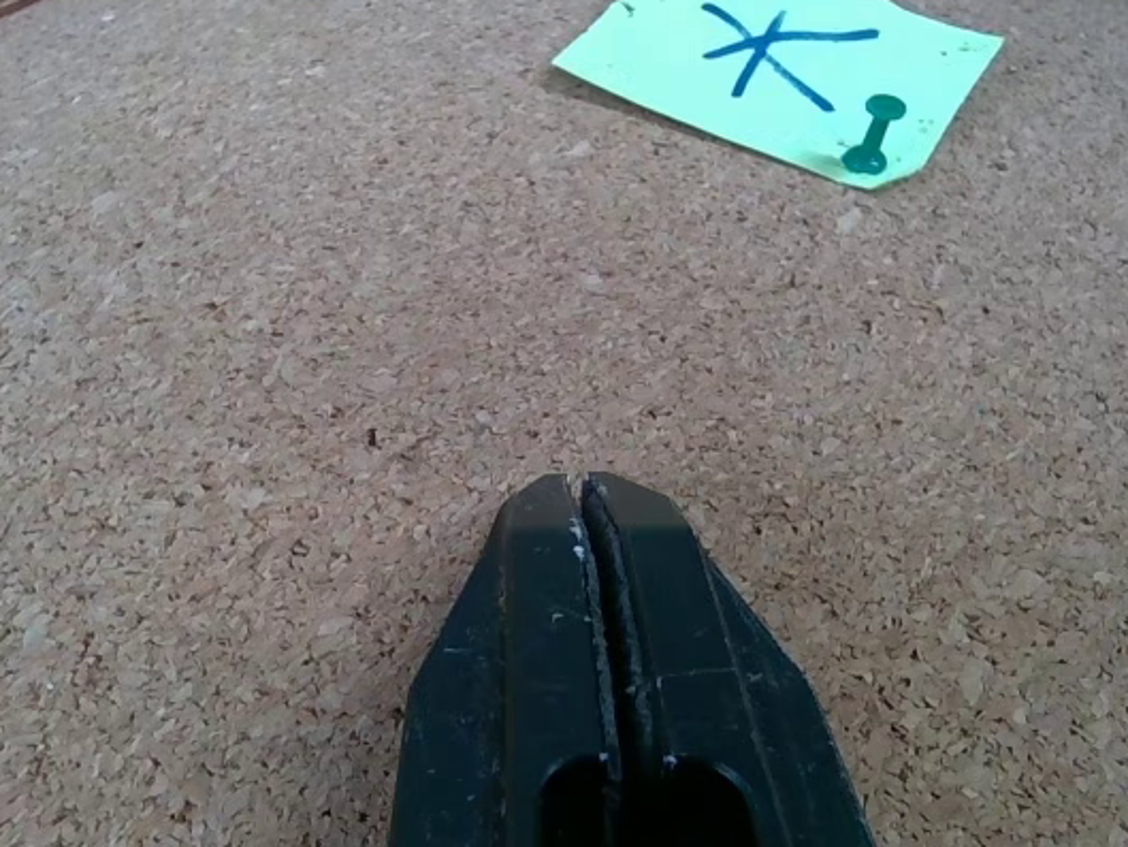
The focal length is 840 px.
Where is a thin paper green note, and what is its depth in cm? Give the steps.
Location: (762, 54)
Edge pixels: (617, 1), (950, 120)
Size in pixels = √((950 − 617)² + (120 − 1)²) = 354 px
Physical size ≈ 7.5 cm
Distance = focal length × physical size / size in pixels = 840 × 7.5 / 354 = 17.8 cm
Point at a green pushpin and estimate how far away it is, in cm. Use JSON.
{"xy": [866, 158], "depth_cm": 15.4}
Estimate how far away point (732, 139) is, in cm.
15.8
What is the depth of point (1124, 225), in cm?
14.4
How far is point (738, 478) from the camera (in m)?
0.11
